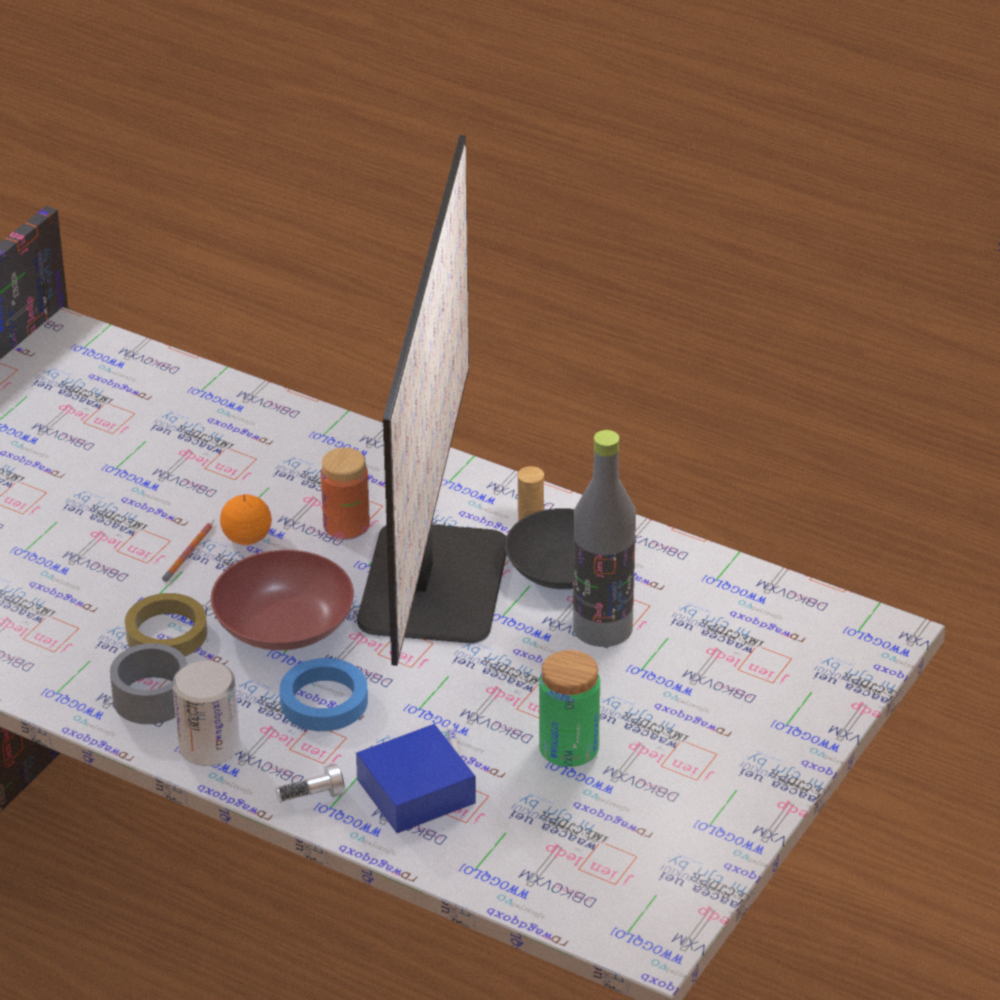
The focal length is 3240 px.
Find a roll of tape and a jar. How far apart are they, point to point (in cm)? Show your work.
Roll of tape: pixel (168, 607), depth ≈ 409.0 cm
Jar: pixel (345, 493), depth ≈ 415.5 cm
Offset across the image ≈ 26.4 cm
Depth offset = 415.5 - 409.0 = 6.5 cm
Straight-line distance = √(offset across the image² + depth offset²) = √(26.4² + 6.5²) = 27.2 cm
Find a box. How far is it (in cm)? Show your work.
Position in the image: (416, 778)
Edge pixels: (369, 795), (462, 760)
Size in the image = √((462 - 369)² + (795 - 760)²) = 99 px
True size ≈ 11.6 cm
Distance from the camera = focal length · true size / size in the image = 3240 · 11.6 / 99 = 379.6 cm
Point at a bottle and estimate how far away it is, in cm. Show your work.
Position in the image: (604, 552)
Edge pixels: (574, 537), (635, 539)
Size in the image = √((635 - 574)² + (539 - 537)²) = 61 px
True size ≈ 7.5 cm
Distance from the camera = focal length · true size / size in the image = 3240 · 7.5 / 61 = 398.4 cm
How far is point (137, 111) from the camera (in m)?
6.482
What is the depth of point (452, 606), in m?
4.090
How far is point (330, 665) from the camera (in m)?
3.983
